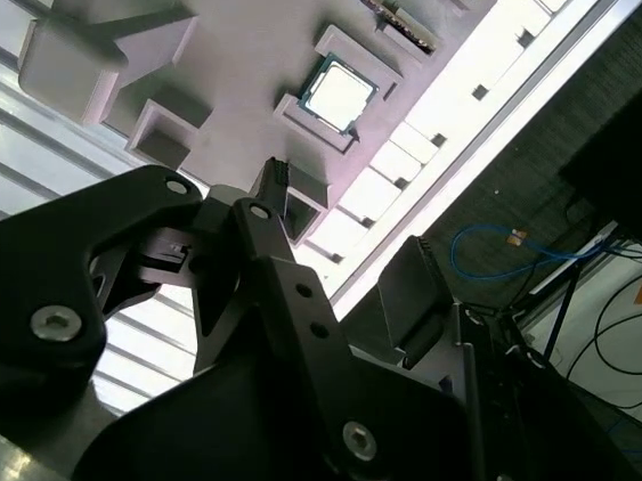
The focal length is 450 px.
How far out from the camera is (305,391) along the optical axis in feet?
0.222

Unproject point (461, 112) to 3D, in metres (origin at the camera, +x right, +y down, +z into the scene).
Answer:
(0.095, -0.087, 0.309)

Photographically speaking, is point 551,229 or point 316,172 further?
point 551,229

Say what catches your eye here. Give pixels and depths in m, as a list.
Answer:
- cpu (339,94): 0.282 m

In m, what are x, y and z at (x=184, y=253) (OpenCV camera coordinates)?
(-0.032, 0.003, 0.105)

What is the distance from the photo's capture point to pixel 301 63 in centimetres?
28.5

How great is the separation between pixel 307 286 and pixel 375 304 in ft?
4.541

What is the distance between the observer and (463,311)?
0.406 feet

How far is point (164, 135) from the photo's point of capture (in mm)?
302

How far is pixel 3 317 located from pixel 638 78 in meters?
1.391

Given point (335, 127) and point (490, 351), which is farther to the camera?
point (335, 127)

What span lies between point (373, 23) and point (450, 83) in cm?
6.6

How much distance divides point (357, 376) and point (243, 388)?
0.019 metres

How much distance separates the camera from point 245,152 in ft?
1.030

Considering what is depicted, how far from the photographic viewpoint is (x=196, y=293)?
0.110 meters

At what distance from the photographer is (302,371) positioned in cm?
7.0

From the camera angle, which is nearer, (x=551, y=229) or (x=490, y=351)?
(x=490, y=351)

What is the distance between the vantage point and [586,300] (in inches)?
50.57
